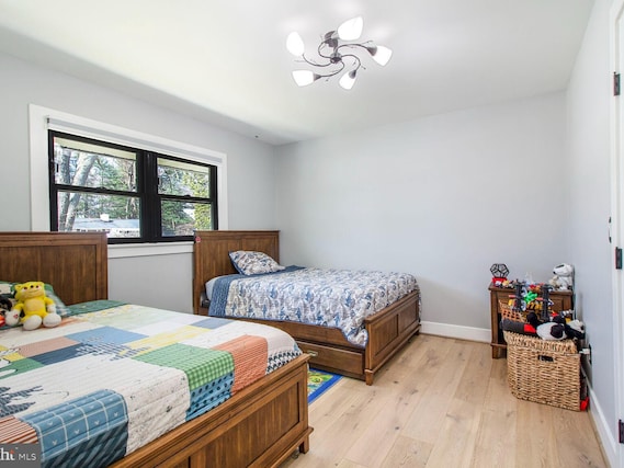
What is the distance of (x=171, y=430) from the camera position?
112 cm

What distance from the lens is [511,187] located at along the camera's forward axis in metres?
3.30

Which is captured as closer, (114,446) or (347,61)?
(114,446)

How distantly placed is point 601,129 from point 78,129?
3.65m

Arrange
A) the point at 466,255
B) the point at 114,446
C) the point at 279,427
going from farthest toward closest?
the point at 466,255, the point at 279,427, the point at 114,446

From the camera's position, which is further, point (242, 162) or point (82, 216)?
point (242, 162)

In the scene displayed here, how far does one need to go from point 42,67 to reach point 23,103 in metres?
0.33

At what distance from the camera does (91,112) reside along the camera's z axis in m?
2.82

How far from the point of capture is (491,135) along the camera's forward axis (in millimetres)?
3388

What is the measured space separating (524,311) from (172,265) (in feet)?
10.8

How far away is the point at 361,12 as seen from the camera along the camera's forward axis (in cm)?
191

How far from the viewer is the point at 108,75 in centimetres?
267

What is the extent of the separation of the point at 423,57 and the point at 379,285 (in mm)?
1886

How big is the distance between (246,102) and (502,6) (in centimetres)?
223

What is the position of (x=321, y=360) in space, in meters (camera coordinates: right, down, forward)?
(0.09, 1.09, 2.83)

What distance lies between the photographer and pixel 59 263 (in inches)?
97.8

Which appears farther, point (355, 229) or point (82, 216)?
point (355, 229)

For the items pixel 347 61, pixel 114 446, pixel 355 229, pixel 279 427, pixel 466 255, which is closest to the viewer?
pixel 114 446

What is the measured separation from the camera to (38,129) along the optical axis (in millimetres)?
2509

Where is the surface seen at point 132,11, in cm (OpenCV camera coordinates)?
(-104, -129, 191)

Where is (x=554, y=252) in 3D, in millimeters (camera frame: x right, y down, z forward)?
(2336, 179, 3115)

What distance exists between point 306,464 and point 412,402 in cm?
95

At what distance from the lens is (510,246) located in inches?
130
